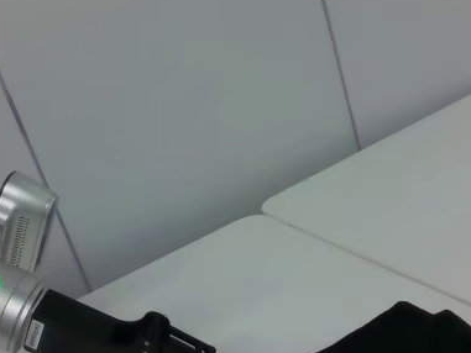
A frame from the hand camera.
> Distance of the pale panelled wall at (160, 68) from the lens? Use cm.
87.5
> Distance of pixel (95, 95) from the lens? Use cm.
84.9
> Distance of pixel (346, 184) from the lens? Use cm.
89.2
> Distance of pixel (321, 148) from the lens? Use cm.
100.0
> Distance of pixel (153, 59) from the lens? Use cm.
86.9
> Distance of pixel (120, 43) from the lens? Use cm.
84.8
